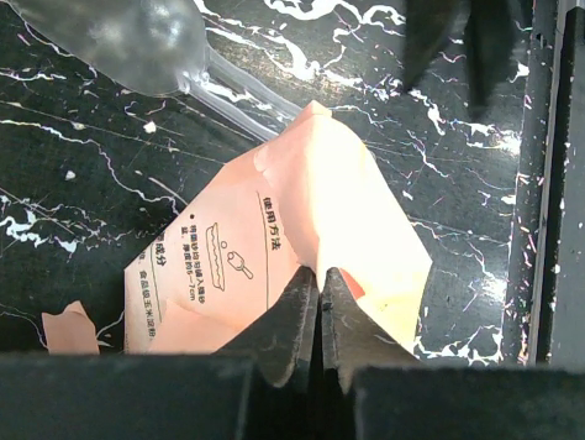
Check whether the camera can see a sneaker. no
How far is the bag at [323, 187] from the point at [422, 218], in mm? 203 mm
